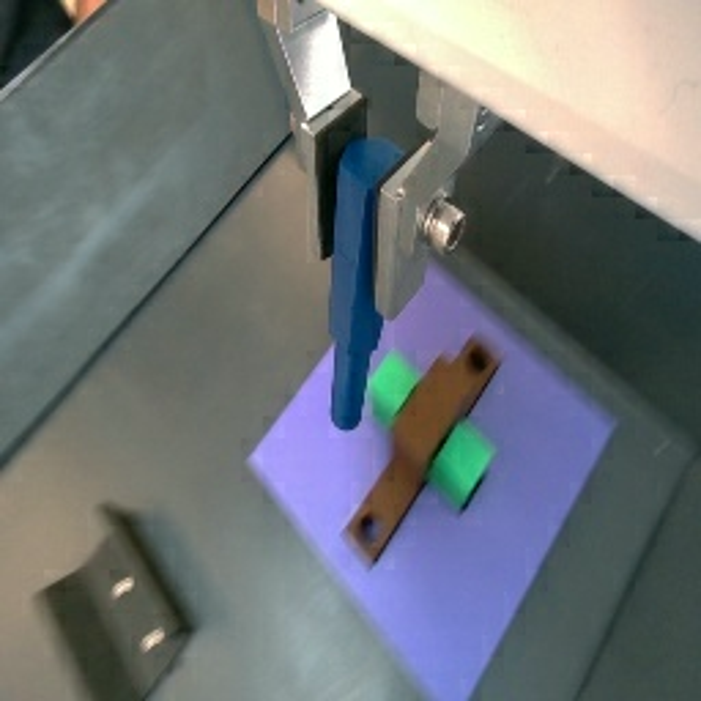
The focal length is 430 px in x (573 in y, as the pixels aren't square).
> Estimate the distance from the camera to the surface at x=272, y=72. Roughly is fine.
The distance between the camera and the surface at x=272, y=72 comes out to 56 cm.
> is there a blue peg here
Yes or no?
yes
